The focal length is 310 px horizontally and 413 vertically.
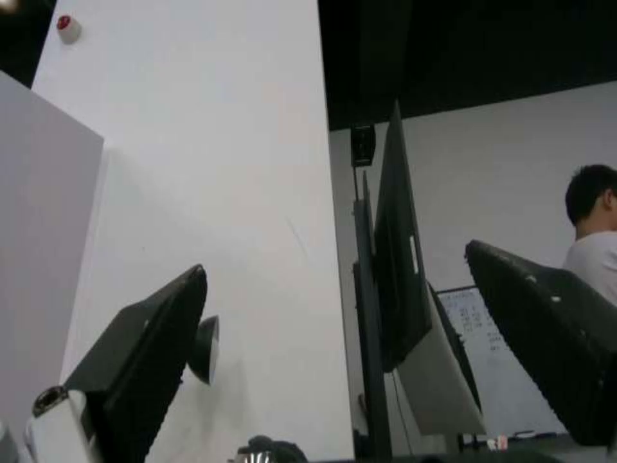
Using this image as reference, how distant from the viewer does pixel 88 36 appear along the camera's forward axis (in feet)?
4.103

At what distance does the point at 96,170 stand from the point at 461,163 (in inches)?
116.50

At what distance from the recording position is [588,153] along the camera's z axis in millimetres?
2844

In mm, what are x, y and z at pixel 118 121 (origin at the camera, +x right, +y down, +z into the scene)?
(-678, -309, 1107)

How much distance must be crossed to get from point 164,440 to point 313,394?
1.328 feet

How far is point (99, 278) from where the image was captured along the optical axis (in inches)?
37.26

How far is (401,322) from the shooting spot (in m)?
0.899

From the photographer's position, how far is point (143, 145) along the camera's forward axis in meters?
1.062

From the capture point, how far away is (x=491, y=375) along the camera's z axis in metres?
2.415

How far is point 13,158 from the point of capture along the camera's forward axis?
2.648ft

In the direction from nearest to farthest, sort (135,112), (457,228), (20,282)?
(20,282), (135,112), (457,228)

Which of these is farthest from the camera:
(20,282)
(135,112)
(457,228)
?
(457,228)

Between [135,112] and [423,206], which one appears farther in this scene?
[423,206]

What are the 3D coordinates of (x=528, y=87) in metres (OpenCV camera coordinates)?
(2.186, -1.103, 3.045)

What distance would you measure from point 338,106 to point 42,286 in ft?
8.961

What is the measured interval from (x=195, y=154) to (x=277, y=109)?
29.5cm

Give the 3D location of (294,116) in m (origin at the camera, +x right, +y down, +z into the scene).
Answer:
(-0.042, -0.291, 1.014)

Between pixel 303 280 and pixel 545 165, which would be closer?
pixel 303 280

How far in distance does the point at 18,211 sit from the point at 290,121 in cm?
76.4

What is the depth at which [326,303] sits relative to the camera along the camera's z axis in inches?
33.17

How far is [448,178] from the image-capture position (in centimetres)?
296.4

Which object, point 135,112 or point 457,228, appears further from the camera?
point 457,228

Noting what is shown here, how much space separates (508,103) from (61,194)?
361.2 cm
